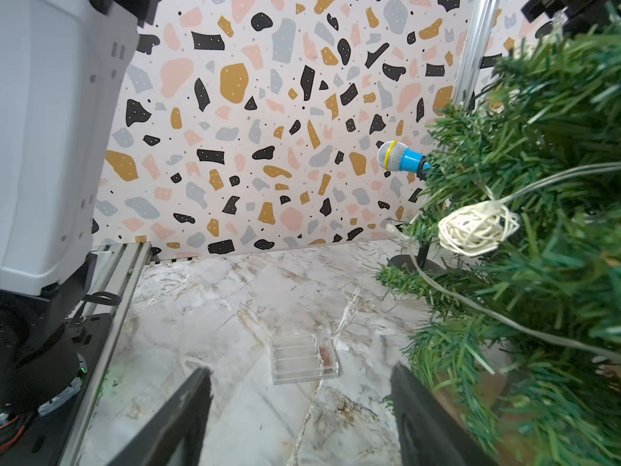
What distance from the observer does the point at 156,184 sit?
50.6cm

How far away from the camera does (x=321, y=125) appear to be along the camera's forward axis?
22.82 inches

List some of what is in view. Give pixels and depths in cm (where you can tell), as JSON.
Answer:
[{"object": "clear battery case", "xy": [304, 357]}, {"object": "toy microphone", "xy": [398, 157], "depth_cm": 46.1}]

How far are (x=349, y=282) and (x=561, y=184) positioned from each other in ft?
1.205

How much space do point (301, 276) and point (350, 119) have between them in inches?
13.98

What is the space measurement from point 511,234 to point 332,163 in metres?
0.512

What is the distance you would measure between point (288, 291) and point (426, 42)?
23.26 inches

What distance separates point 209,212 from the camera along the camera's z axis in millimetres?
562

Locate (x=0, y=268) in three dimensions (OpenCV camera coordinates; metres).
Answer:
(-0.194, 0.021, 0.156)

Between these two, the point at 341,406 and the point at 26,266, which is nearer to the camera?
the point at 26,266

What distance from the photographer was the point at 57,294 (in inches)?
7.53

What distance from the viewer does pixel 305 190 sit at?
0.623 meters

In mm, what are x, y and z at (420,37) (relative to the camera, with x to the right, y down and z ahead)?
(242, -401, 581)

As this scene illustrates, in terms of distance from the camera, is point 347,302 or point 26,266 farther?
point 347,302

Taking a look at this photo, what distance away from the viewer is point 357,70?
56.4 centimetres

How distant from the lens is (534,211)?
0.446 ft

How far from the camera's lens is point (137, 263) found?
0.470m

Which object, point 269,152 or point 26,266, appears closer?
point 26,266
